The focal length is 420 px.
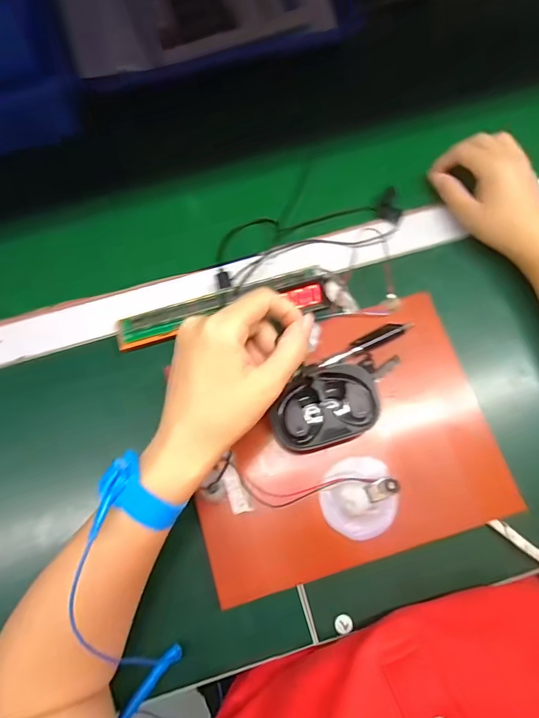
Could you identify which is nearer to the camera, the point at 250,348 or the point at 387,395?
the point at 250,348

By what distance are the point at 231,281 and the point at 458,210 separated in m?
0.230

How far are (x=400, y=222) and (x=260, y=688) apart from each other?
415 millimetres

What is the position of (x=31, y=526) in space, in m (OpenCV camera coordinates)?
(-0.202, 0.142, 0.352)

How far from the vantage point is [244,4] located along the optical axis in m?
0.451

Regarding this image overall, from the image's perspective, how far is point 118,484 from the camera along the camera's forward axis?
248 mm

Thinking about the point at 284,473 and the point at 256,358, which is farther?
the point at 284,473

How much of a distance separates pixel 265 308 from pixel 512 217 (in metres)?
0.267

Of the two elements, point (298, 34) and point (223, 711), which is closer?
point (223, 711)

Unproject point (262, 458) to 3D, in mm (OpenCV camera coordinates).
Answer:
(-6, 84, 349)

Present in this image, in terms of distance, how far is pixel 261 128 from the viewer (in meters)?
0.514

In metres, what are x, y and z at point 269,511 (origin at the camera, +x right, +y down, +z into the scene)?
(0.000, 0.124, 0.337)

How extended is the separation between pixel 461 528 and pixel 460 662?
106 millimetres

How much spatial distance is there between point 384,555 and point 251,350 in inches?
7.86

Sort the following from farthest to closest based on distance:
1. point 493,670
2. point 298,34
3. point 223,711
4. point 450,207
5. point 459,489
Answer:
point 298,34
point 450,207
point 459,489
point 223,711
point 493,670

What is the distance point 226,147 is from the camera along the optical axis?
51.8 cm

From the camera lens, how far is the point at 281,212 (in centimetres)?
55.1

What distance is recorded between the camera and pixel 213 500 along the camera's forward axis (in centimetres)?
33.7

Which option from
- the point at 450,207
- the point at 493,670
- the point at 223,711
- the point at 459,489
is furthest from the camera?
the point at 450,207

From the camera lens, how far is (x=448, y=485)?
0.344m

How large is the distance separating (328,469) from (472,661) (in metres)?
0.149

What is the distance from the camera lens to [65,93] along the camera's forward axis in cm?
44.6

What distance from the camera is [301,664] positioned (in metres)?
0.300
